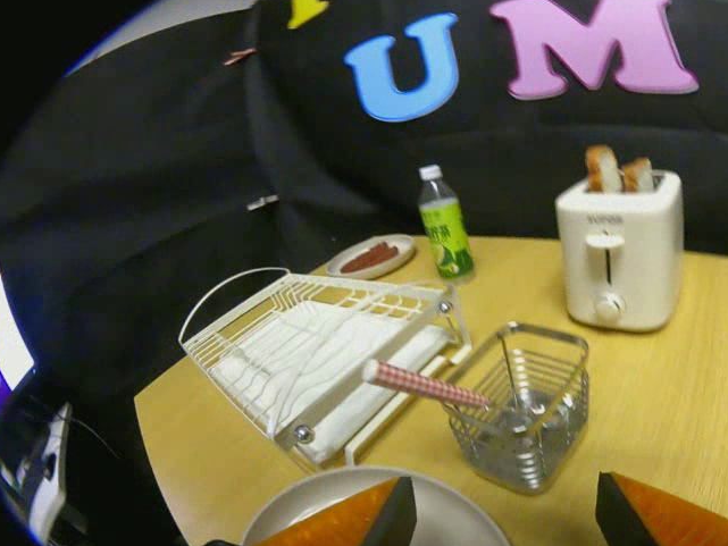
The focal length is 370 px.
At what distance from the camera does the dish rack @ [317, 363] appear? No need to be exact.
48 cm.

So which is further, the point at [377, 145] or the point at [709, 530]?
The point at [377, 145].

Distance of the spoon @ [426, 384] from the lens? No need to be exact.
19 cm.

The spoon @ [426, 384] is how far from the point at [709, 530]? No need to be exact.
16 cm.

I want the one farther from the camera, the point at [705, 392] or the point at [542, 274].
The point at [542, 274].

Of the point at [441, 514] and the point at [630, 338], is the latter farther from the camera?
Yes.

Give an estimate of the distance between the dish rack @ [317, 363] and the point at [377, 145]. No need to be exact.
63 cm.

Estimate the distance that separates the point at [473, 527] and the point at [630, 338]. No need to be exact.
28 cm.

